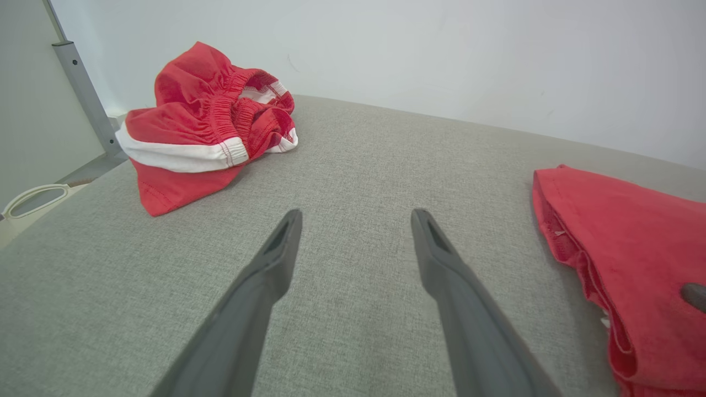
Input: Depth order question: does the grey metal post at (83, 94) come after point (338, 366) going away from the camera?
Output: Yep.
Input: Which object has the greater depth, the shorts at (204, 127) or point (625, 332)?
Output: shorts at (204, 127)
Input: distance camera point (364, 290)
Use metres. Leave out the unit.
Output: 0.186
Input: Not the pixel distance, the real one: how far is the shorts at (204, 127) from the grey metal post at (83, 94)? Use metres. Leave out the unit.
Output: 0.719
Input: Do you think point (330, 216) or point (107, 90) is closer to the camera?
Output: point (330, 216)
